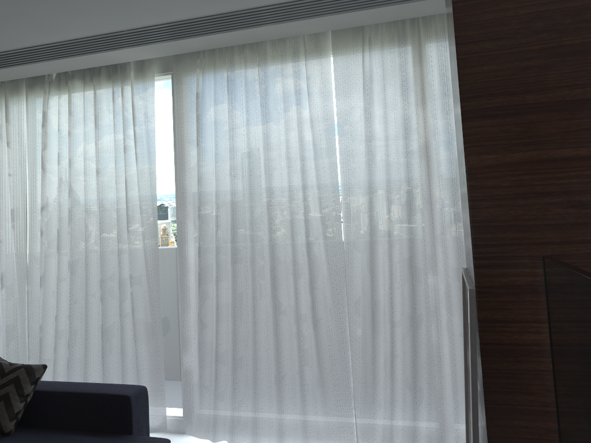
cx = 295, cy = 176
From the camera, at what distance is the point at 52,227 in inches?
148

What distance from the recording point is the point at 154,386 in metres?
3.45

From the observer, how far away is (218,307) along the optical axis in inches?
129

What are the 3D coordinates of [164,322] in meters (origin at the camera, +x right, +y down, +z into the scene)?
(-0.92, 1.03, 3.57)

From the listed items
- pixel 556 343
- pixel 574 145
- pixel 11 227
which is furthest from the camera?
pixel 11 227

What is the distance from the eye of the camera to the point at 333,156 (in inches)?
124

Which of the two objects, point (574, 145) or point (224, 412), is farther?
point (224, 412)

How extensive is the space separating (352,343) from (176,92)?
6.57 ft

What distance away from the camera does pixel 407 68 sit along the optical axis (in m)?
3.03

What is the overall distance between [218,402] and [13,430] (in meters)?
1.15

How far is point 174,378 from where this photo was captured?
353 centimetres

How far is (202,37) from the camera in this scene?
3.16 m

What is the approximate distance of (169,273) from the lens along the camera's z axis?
3.59 metres

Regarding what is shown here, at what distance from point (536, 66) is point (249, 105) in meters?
2.23

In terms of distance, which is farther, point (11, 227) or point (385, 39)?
point (11, 227)

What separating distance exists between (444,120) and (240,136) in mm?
1285

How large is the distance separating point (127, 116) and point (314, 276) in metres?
1.74

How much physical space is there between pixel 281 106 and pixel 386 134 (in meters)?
0.71

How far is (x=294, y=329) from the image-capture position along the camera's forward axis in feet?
10.4

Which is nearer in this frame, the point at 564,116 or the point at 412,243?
the point at 564,116

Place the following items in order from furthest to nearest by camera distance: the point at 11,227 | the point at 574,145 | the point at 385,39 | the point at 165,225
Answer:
the point at 11,227 > the point at 165,225 > the point at 385,39 > the point at 574,145

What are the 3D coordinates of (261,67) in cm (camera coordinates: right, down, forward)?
(-22, -70, 329)

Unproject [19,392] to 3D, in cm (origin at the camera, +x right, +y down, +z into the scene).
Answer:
(-153, 121, 284)
